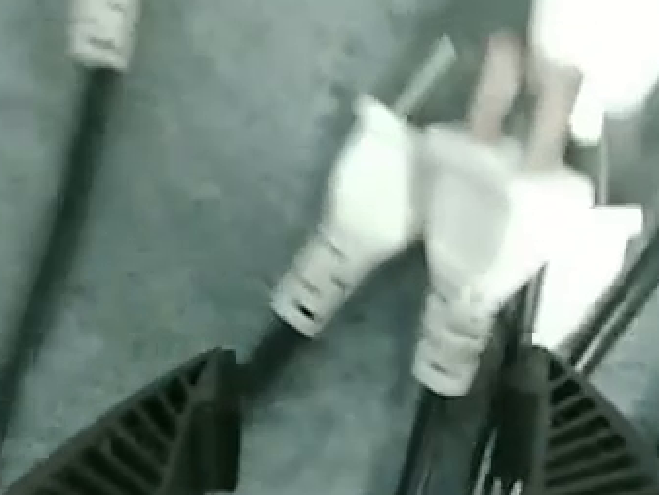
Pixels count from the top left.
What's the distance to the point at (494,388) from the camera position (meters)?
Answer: Along the camera's viewing axis, the point at (494,388) is 0.144m out.
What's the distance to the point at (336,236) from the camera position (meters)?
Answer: Along the camera's viewing axis, the point at (336,236) is 0.145m out.
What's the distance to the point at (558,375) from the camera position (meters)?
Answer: Along the camera's viewing axis, the point at (558,375) is 0.116m out.
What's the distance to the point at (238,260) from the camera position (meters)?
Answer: Along the camera's viewing axis, the point at (238,260) is 0.158m out.
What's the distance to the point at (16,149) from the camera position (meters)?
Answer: Along the camera's viewing axis, the point at (16,149) is 0.171m out.
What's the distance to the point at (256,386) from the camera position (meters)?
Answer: Along the camera's viewing axis, the point at (256,386) is 0.154m out.
